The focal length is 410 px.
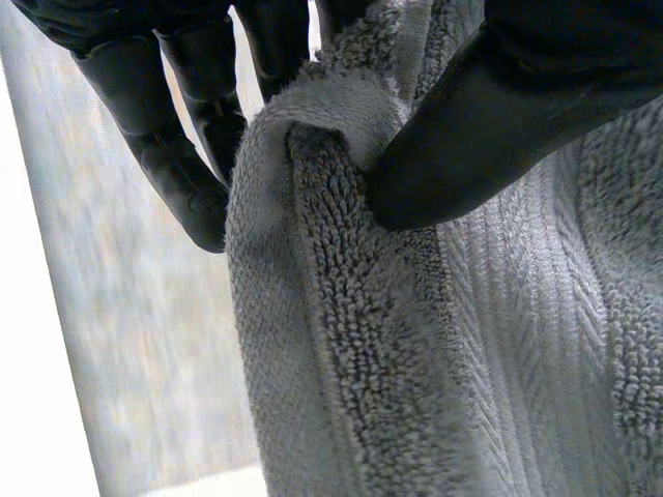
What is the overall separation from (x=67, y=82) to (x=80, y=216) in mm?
188

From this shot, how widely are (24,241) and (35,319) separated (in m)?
0.107

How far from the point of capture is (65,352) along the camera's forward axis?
1.847ft

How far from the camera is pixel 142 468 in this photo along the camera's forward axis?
1.961ft

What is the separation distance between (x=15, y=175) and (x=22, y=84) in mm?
127

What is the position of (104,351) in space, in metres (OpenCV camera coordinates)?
(-0.329, 0.144, 0.582)

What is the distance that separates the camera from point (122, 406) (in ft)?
1.935

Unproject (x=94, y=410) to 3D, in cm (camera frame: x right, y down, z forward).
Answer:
(-34.4, 23.0, 58.3)

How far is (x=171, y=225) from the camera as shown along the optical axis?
58.8 cm

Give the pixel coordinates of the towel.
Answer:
[342, 342]

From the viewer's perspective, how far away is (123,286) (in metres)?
0.579

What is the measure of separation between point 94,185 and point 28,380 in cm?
27.5

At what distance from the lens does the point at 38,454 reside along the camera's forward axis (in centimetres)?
51.2

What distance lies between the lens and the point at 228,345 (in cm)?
60.8

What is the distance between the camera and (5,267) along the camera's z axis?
540mm
